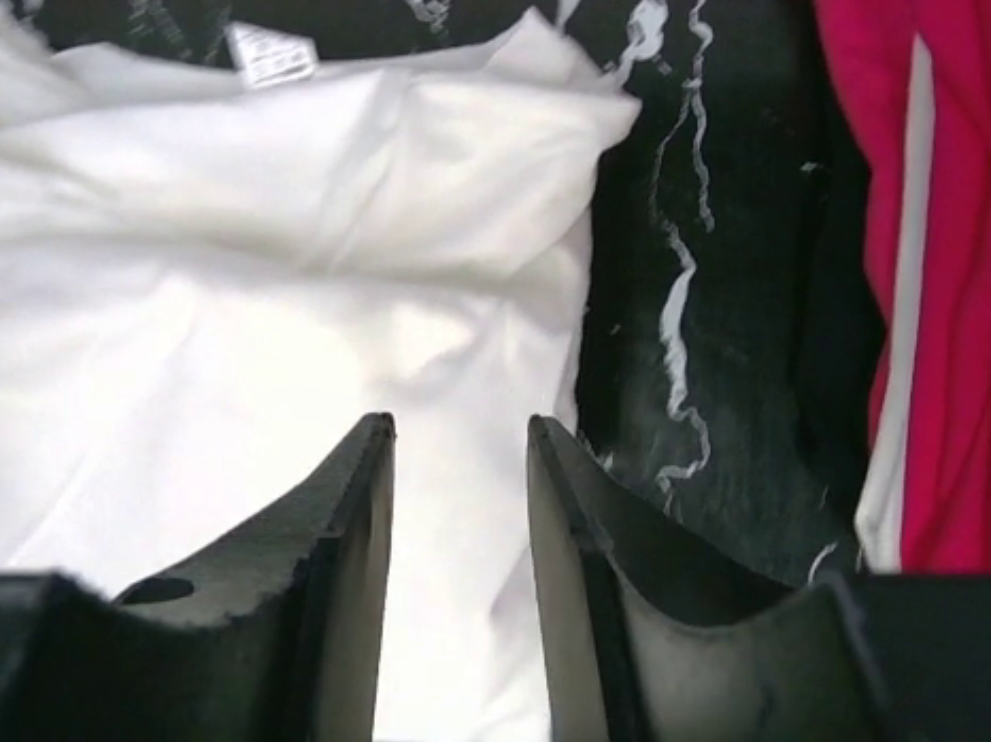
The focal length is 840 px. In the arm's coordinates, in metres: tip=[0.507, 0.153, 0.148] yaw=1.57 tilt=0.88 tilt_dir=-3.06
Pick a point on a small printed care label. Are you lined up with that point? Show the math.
Small printed care label: pixel (269, 58)
Going straight down, the gripper lands at: (493, 399)
Error right in the image ~ -0.076 m
Error up in the image ~ 0.111 m
Image right, in the arm's axes = (cos(yaw), sin(yaw)) = (cos(1.57), sin(1.57)) = (0.001, 1.000)
Image up, in the arm's axes = (-sin(yaw), cos(yaw)) = (-1.000, 0.001)
Move = error right * image right + error up * image up = -0.076 * (0.001, 1.000) + 0.111 * (-1.000, 0.001) = (-0.111, -0.076) m
Goal = tip + move = (0.507, 0.153) + (-0.111, -0.076) = (0.396, 0.077) m
Length of the move = sqrt((-0.111)**2 + (-0.076)**2) = 0.135 m
Lined up (within 0.02 m)? 0.135 >= 0.02, so no
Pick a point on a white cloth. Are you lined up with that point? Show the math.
White cloth: pixel (188, 271)
Going straight down, the gripper lands at: (493, 399)
Error right in the image ~ -0.090 m
Error up in the image ~ 0.038 m
Image right, in the arm's axes = (cos(yaw), sin(yaw)) = (cos(1.57), sin(1.57)) = (0.001, 1.000)
Image up, in the arm's axes = (-sin(yaw), cos(yaw)) = (-1.000, 0.001)
Move = error right * image right + error up * image up = -0.090 * (0.001, 1.000) + 0.038 * (-1.000, 0.001) = (-0.038, -0.090) m
Goal = tip + move = (0.507, 0.153) + (-0.038, -0.090) = (0.469, 0.063) m
Length of the move = sqrt((-0.038)**2 + (-0.090)**2) = 0.098 m
Lined up (within 0.02 m)? 0.098 >= 0.02, so no
